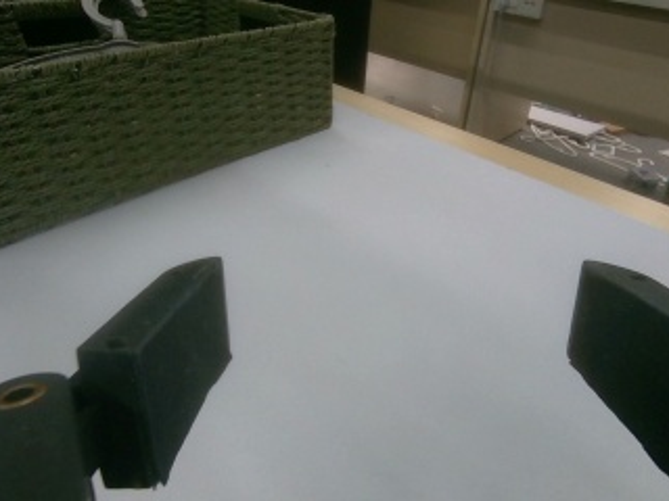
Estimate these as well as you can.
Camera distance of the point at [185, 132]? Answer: 16.4 inches.
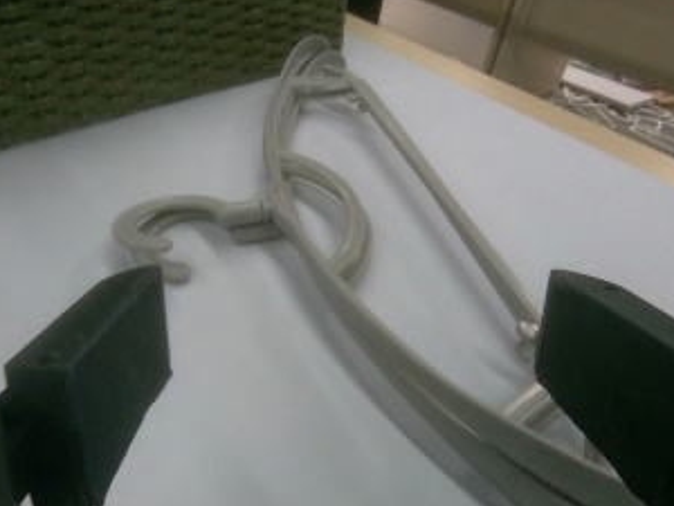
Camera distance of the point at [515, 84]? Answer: 76.1 inches.
